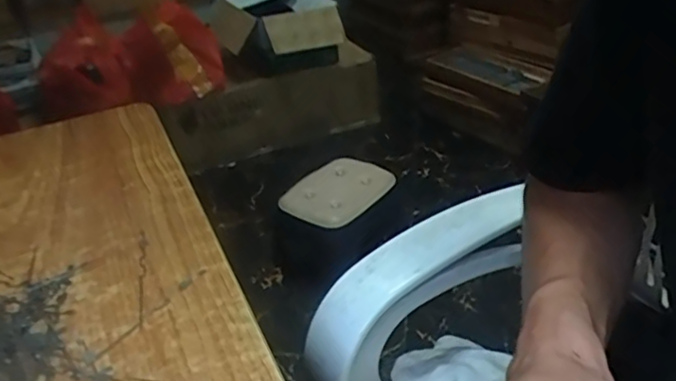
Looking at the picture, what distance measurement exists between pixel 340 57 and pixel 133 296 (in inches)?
69.72

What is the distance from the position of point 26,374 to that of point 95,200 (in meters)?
0.166

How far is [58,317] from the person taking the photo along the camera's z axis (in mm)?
354

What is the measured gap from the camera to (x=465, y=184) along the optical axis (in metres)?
1.833

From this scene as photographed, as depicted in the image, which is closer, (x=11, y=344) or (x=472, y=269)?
(x=11, y=344)

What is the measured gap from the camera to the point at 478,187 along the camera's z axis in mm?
1828

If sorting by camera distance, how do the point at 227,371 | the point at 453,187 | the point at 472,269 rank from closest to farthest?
the point at 227,371 → the point at 472,269 → the point at 453,187

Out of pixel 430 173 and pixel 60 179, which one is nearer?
pixel 60 179

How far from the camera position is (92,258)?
40.3 cm

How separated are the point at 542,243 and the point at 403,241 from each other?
172mm

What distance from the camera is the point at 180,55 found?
1927mm

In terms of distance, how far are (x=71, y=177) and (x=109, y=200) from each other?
63 millimetres

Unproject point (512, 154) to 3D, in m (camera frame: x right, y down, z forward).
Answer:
(0.541, -0.113, 1.837)

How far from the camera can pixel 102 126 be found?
561 millimetres

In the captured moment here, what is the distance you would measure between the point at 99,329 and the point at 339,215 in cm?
109.9

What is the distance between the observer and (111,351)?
0.331 metres

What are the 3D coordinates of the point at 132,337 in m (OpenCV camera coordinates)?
(-0.117, 0.084, 0.338)

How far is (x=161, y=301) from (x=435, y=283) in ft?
0.823

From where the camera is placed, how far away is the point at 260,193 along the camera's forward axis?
1886 millimetres

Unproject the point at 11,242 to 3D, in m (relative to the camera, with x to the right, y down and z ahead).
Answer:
(-0.233, 0.037, 0.423)

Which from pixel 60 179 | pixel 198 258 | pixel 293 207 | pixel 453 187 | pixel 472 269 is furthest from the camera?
pixel 453 187

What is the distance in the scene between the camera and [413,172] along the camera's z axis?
1904 millimetres

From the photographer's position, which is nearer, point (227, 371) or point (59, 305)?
point (227, 371)
